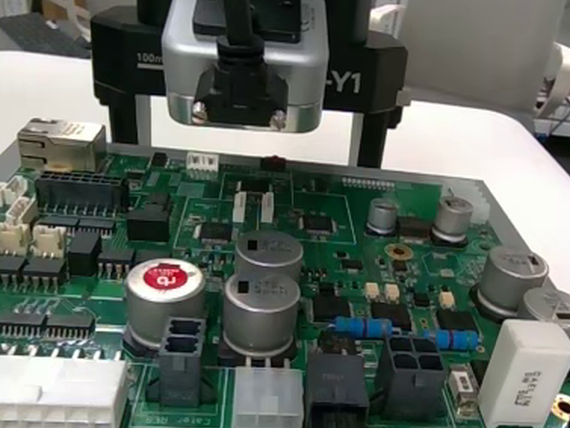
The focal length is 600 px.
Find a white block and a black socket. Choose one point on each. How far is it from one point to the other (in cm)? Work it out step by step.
White block: at (522, 371), depth ≈ 12.3 cm
Black socket: at (336, 377), depth ≈ 12.2 cm
Difference across the image ≈ 3.9 cm
Depth difference = 12.3 - 12.2 = 0.1 cm
Distance = √(difference across the image² + depth difference²) = √(3.9² + 0.1²) = 3.9 cm
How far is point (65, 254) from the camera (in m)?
0.168
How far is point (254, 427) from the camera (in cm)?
11.7
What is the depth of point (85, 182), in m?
0.187
